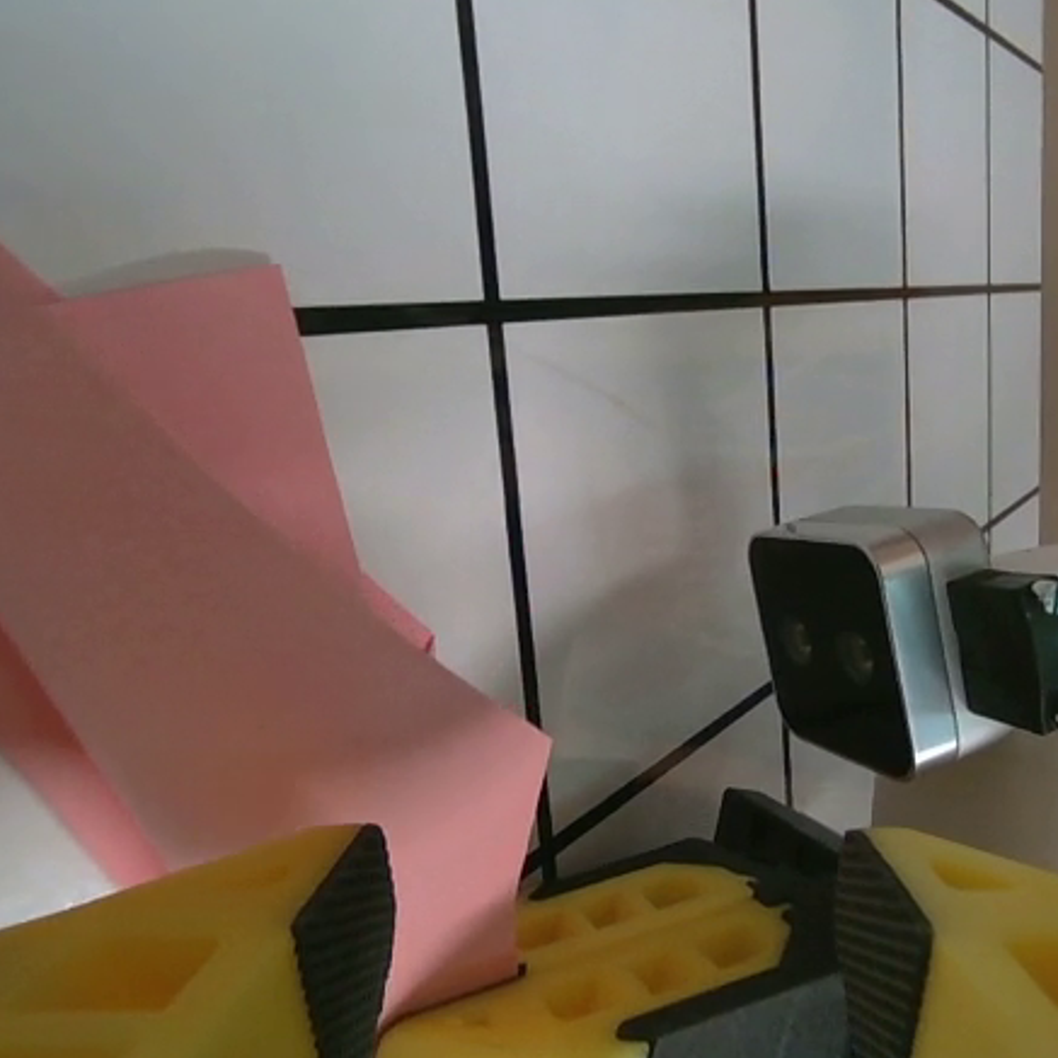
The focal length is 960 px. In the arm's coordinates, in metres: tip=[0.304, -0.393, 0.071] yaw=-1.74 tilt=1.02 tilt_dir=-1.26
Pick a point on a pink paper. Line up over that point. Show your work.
Pink paper: pixel (226, 674)
Going straight down, the gripper lands at: (326, 786)
Gap right in the image ≈ -0.008 m
Gap up in the image ≈ 0.015 m
Image right, in the arm's axes = (cos(yaw), sin(yaw)) = (cos(-1.74), sin(-1.74)) = (-0.168, -0.986)
Image up, in the arm's axes = (-sin(yaw), cos(yaw)) = (0.986, -0.168)
Move = gap right × image right + gap up × image up = -0.008 × (-0.168, -0.986) + 0.015 × (0.986, -0.168) = (0.016, 0.005) m
New position = tip + move = (0.304, -0.393) + (0.016, 0.005) = (0.320, -0.388) m
Distance to move = √(0.016² + 0.005²) = 0.017 m
Already lined up (within 0.02 m)? 0.017 < 0.02, so yes
